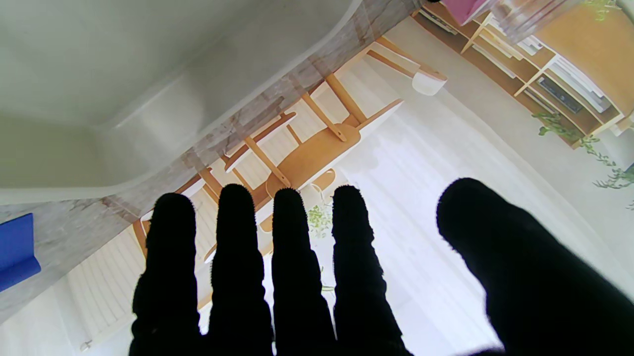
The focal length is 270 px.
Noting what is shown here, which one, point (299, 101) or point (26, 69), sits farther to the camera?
point (299, 101)

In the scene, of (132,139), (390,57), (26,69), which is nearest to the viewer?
(26,69)

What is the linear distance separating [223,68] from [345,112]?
0.281 meters

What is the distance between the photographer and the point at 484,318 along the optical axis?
363mm

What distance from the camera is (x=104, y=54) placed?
0.143m

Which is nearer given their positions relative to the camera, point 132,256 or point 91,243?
point 91,243

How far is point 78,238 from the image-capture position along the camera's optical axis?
1.116 feet

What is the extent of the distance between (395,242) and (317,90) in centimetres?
28.4

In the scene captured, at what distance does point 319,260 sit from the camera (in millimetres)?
401

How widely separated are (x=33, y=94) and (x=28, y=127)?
23 mm

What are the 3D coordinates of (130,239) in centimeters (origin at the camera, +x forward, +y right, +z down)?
(44.2, -29.6, 9.8)

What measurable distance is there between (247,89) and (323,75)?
27.0 centimetres

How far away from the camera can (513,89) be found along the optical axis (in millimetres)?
432

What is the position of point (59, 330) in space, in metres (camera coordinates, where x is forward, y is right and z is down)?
(0.406, -0.385, 0.231)

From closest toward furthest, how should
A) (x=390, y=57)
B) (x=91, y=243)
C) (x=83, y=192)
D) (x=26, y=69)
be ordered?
1. (x=26, y=69)
2. (x=83, y=192)
3. (x=91, y=243)
4. (x=390, y=57)

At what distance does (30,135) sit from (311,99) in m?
0.381

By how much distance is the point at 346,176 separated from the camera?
428 millimetres

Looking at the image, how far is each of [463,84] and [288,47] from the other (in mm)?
369

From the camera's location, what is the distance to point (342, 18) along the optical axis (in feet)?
0.634

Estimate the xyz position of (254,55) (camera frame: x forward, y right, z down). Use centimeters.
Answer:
(20.5, -4.2, -9.4)

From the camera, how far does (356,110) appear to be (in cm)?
45.6

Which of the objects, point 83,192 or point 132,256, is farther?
point 132,256

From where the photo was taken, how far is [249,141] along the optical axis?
1.514ft
